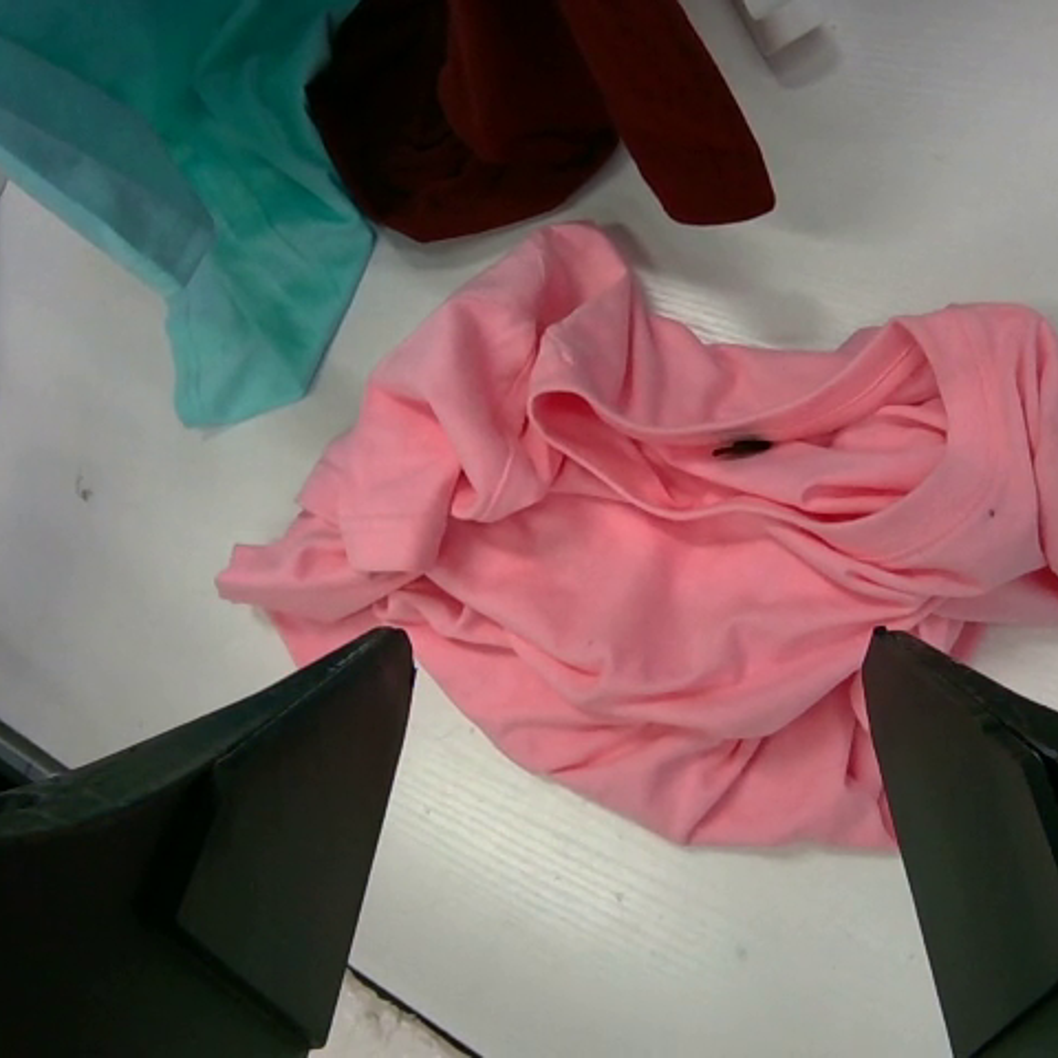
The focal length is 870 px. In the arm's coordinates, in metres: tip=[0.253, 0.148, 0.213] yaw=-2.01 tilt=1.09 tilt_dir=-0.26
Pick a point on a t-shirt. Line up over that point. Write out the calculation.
T-shirt: pixel (708, 552)
Going straight down, the gripper lands at: (798, 676)
Offset right in the picture ≈ -0.038 m
Offset up in the picture ≈ 0.052 m
Picture right, in the arm's axes = (cos(yaw), sin(yaw)) = (cos(-2.01), sin(-2.01)) = (-0.425, -0.905)
Picture up, in the arm's axes = (-sin(yaw), cos(yaw)) = (0.905, -0.425)
Move = offset right * picture right + offset up * picture up = -0.038 * (-0.425, -0.905) + 0.052 * (0.905, -0.425) = (0.063, 0.012) m
Target = tip + move = (0.253, 0.148) + (0.063, 0.012) = (0.316, 0.160) m
Length of the move = sqrt(0.063^2 + 0.012^2) = 0.064 m
Lined up to begin with (within 0.02 m)? 0.064 >= 0.02, so no
